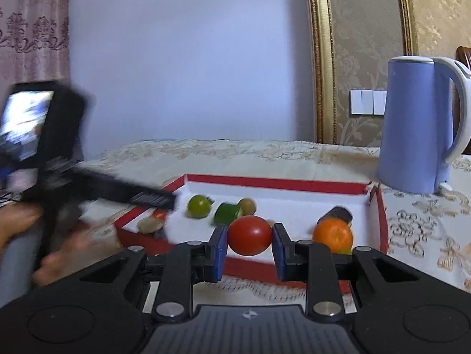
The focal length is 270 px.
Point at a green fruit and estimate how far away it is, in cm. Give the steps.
Position in the image: (199, 204)
Edges: (187, 206), (211, 206)
Size in the image = 211 - 187 = 24 px
True size: about 3.5 cm
Depth = focal length * true size / size in the image = 270 * 3.5 / 24 = 39.4 cm
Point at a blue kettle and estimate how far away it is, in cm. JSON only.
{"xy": [418, 151], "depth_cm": 38.0}
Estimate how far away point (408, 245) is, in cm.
27.1
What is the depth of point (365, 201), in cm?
36.7
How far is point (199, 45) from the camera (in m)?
1.034
